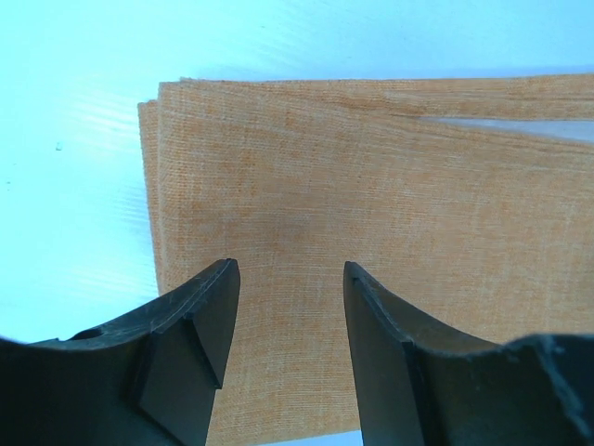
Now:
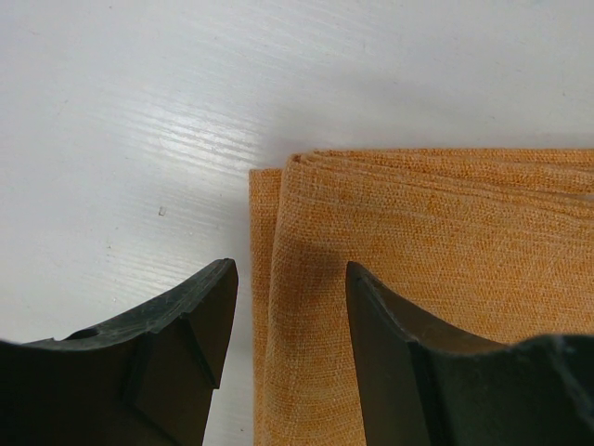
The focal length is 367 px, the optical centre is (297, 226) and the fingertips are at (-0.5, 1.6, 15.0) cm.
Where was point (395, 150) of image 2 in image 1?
[262, 81]
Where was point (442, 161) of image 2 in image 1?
[300, 87]
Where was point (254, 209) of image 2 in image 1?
[144, 137]
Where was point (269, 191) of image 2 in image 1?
[154, 119]
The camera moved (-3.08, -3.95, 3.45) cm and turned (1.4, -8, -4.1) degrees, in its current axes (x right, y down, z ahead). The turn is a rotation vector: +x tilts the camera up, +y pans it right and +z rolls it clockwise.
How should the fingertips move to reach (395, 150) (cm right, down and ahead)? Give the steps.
In image 1: (262, 81)
Lens distortion: small
With the camera's turn undone = (262, 81) rotated by (-1.4, 8, 4.1) degrees = (323, 91)
Parallax in x = 323 - 395 = -72 px
Pixels from centre = 323 - 297 = 26 px
Depth = (focal length * move right - pixels from centre * move ahead) / parallax = (367 * (-3.08) - 26 * 3.45) / (-72) = (-1130.36 - 89.7) / (-72) = -1220.06 / (-72) = 16.9 cm
Right of the camera = (x - centre x) * depth / focal length = (395 - 297) * 16.9 / 367 = 4.5 cm
Down from the camera = (y - centre y) * depth / focal length = (150 - 226) * 16.9 / 367 = -3.5 cm
Offset = (right, down, depth) - fingertips = (4.5, -3.5, 16.9) - (-0.5, 1.6, 15.0) = (5.0, -5.1, 1.9) cm
If I closed now, would that point be between the fingertips? no
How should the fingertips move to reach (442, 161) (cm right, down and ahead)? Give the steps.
In image 1: (300, 87)
Lens distortion: small
With the camera's turn undone = (300, 87) rotated by (-1.4, 8, 4.1) degrees = (361, 98)
Parallax in x = 361 - 442 = -81 px
Pixels from centre = 361 - 297 = 64 px
Depth = (focal length * move right - pixels from centre * move ahead) / parallax = (367 * (-3.08) - 64 * 3.45) / (-81) = (-1130.36 - 220.8) / (-81) = -1351.16 / (-81) = 16.7 cm
Right of the camera = (x - centre x) * depth / focal length = (442 - 297) * 16.7 / 367 = 6.6 cm
Down from the camera = (y - centre y) * depth / focal length = (161 - 226) * 16.7 / 367 = -3.0 cm
Offset = (right, down, depth) - fingertips = (6.6, -3.0, 16.7) - (-0.5, 1.6, 15.0) = (7.1, -4.6, 1.7) cm
If I closed now, would that point be between the fingertips? no
